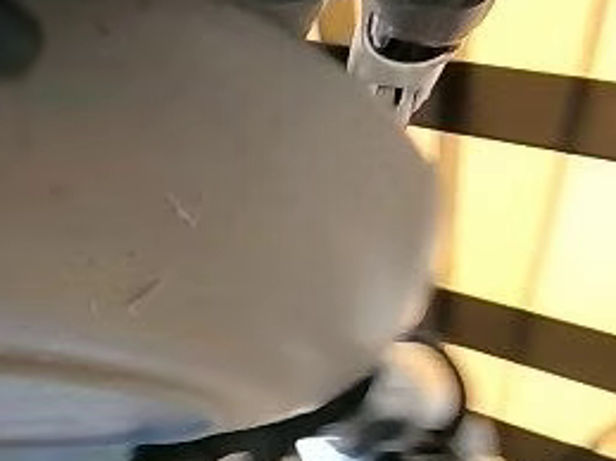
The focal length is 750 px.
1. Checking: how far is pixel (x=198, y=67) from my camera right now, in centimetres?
13.4 centimetres.
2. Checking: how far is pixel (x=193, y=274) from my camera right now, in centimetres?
15.8 centimetres.
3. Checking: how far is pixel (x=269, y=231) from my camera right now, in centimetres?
16.8 centimetres.
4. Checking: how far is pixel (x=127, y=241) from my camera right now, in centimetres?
14.1 centimetres.
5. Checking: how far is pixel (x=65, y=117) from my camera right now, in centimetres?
12.1 centimetres.
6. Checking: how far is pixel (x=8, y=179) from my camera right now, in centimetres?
11.9 centimetres.
